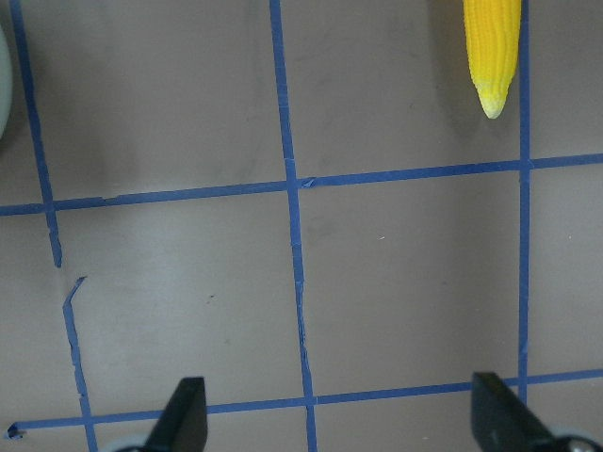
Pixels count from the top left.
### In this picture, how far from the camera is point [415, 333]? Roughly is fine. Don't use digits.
four hundred seventy-three millimetres

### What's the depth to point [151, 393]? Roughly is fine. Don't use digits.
four hundred seventy-seven millimetres

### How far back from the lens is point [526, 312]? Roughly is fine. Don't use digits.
four hundred seventy-two millimetres

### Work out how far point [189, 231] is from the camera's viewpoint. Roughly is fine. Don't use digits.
four hundred forty-seven millimetres

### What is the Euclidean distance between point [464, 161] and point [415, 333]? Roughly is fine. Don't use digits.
one hundred eighty-nine millimetres

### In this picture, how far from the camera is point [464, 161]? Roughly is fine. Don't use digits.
four hundred forty-one millimetres

